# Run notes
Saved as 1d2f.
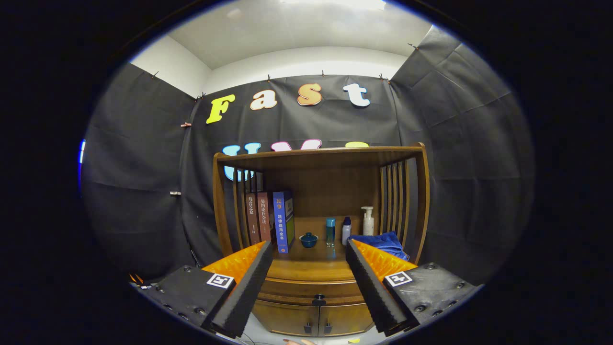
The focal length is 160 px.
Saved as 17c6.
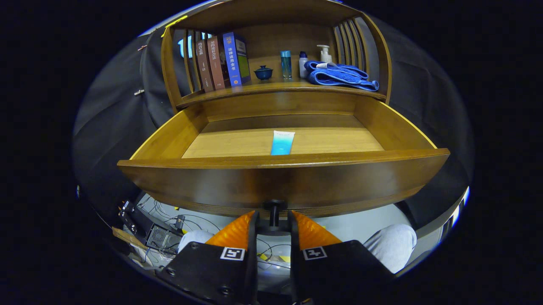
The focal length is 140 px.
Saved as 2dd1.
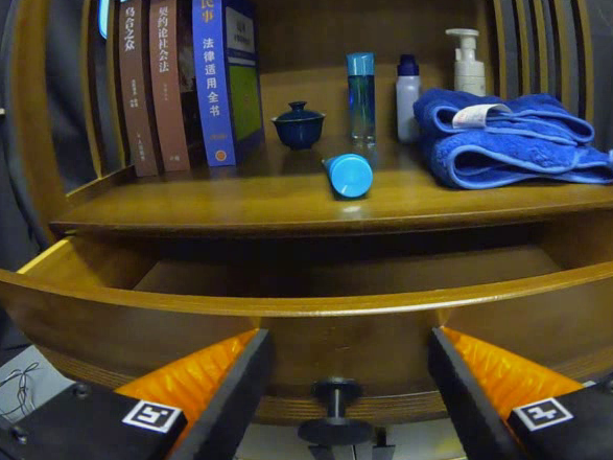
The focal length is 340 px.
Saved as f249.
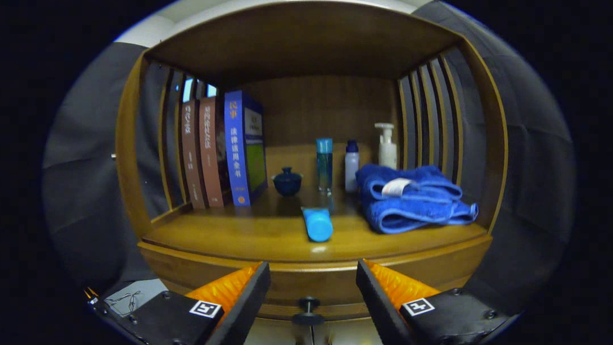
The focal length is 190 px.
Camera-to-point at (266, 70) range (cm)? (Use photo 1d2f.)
~112.8cm
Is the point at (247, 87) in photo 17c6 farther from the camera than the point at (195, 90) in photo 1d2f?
no
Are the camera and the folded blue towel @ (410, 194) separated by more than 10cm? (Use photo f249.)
yes
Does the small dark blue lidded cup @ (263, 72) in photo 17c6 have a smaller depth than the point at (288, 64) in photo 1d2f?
yes
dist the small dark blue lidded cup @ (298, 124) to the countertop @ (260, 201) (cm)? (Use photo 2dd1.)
~18.7cm
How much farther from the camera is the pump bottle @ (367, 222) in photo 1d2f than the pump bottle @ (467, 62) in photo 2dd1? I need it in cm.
18.9cm
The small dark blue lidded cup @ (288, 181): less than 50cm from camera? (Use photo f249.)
yes
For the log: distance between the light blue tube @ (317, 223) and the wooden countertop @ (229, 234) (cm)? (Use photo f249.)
~12.6cm
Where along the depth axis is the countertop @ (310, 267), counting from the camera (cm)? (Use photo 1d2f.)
~39.9cm
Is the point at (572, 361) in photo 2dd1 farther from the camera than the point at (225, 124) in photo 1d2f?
no
